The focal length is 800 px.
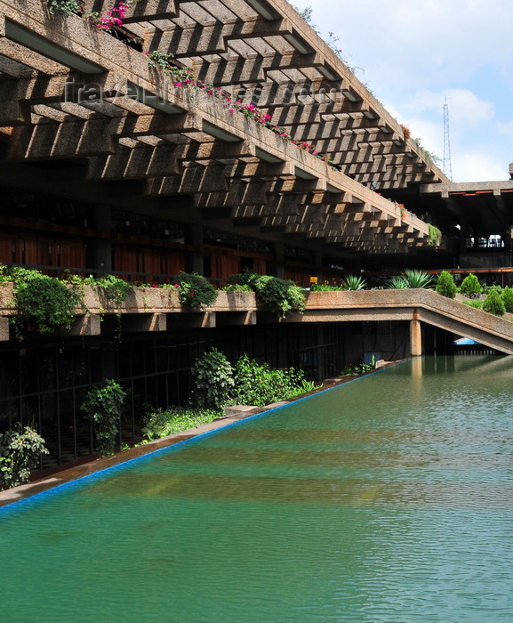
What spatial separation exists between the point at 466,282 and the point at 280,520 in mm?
37592

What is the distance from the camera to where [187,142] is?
20.0 meters

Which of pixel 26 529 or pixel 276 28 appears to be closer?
pixel 26 529

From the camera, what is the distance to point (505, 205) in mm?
55031

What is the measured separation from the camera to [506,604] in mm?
6703

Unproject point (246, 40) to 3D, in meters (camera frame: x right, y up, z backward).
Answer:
(-0.29, 8.06, -23.80)

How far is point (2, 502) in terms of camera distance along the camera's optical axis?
10.3 m

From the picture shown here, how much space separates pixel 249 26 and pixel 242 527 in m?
16.5

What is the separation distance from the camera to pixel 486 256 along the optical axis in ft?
195

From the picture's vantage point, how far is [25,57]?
13.5m

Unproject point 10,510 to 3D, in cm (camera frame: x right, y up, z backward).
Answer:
(-312, -251, -1011)

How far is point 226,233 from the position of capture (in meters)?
33.1

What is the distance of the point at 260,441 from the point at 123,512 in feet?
16.0

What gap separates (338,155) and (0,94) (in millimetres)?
24963

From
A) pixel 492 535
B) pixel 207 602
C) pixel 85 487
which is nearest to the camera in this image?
pixel 207 602

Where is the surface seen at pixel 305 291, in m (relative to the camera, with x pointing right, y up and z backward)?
(1.88, 0.77, -30.77)

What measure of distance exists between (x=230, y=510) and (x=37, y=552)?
2.41m

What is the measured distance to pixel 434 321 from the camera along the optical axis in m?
31.2

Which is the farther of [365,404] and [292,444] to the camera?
[365,404]

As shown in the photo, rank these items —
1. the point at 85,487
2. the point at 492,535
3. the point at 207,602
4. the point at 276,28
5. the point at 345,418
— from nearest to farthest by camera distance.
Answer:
the point at 207,602 → the point at 492,535 → the point at 85,487 → the point at 345,418 → the point at 276,28

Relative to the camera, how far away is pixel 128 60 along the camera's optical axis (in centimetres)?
1487

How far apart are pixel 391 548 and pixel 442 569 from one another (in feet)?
2.35
